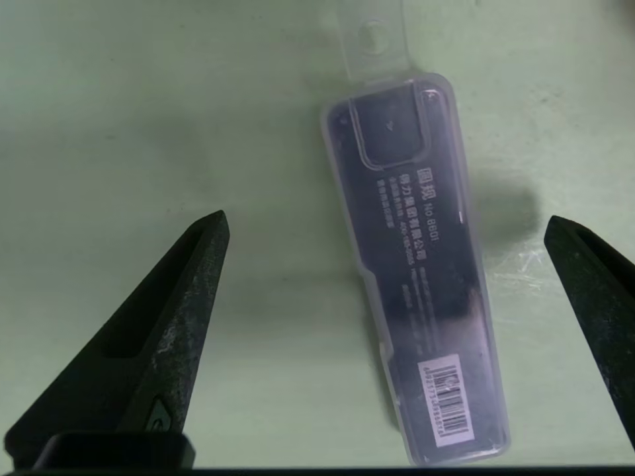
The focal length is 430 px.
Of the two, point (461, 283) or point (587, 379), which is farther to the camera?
point (587, 379)

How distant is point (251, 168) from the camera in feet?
0.43

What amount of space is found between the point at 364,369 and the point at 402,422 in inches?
0.84

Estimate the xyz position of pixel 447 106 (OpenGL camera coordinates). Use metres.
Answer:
(0.034, 0.035, -0.110)

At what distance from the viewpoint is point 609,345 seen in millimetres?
87

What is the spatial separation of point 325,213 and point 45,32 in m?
0.09

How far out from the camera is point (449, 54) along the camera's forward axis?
11.8 cm

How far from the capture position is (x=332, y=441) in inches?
6.25

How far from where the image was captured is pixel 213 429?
0.524ft

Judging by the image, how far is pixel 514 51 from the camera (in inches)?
4.59

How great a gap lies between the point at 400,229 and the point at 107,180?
89 millimetres

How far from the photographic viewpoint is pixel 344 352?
147 mm

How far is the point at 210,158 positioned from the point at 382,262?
0.197 feet

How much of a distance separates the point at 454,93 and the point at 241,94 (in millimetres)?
61

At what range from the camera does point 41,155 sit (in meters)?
0.13

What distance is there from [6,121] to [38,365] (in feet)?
0.27

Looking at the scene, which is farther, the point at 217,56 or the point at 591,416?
the point at 591,416

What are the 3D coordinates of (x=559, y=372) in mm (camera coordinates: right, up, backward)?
(87, -48, -145)

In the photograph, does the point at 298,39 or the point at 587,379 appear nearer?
the point at 298,39

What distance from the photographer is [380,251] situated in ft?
0.40

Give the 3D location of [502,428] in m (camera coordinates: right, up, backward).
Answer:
(0.062, -0.064, -0.136)
